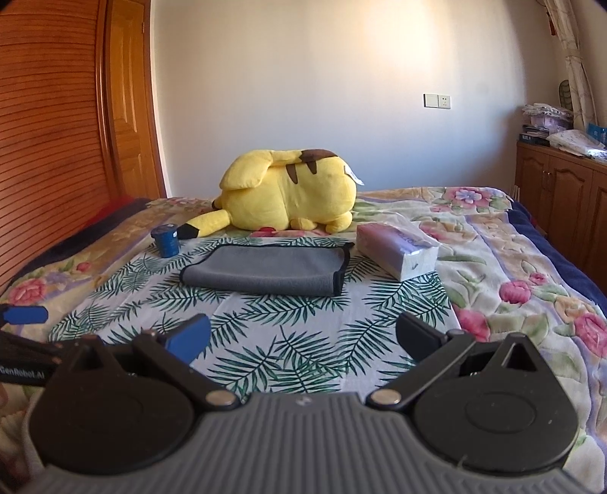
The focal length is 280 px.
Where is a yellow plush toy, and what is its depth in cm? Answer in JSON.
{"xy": [277, 189], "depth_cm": 72.3}
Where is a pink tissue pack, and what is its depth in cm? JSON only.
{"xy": [393, 241], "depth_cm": 46.4}
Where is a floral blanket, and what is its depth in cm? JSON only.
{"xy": [500, 285], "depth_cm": 43.7}
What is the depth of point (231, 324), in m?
0.381
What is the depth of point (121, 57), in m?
1.213
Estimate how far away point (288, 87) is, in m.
1.485
